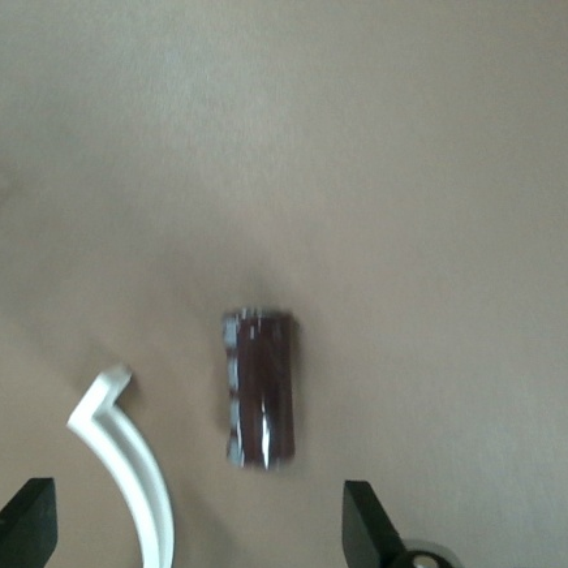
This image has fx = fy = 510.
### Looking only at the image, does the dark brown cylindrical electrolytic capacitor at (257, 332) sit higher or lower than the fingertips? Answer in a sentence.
The dark brown cylindrical electrolytic capacitor at (257, 332) is higher in the image.

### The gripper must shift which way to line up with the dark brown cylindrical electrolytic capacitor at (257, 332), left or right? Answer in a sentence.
With respect to the fingers, the dark brown cylindrical electrolytic capacitor at (257, 332) is located on the right.

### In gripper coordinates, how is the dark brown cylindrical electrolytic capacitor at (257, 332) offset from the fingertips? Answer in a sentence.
It's 0.8 in to the right, 2.1 in up and 1.6 in forward in the gripper's frame.

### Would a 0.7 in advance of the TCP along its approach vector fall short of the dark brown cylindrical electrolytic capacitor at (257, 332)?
yes

